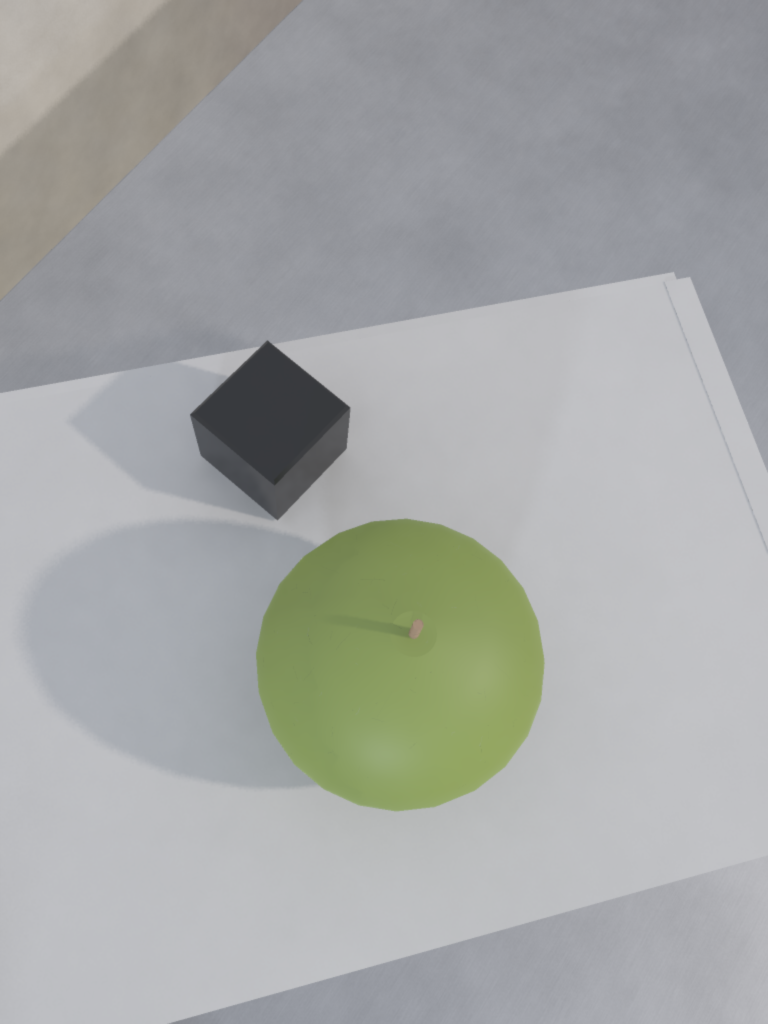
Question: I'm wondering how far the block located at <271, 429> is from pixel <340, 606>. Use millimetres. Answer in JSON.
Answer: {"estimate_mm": 75}

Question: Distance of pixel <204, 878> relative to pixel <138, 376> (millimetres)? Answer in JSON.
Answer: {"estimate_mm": 164}

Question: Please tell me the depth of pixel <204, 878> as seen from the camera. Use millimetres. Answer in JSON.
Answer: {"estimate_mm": 281}

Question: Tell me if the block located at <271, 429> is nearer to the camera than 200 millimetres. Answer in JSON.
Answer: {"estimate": false}

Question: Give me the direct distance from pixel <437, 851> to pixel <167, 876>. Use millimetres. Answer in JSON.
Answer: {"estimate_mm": 79}

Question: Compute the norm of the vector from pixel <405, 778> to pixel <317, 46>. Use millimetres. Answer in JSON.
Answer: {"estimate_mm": 503}

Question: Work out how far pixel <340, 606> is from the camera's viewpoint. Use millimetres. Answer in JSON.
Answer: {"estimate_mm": 240}

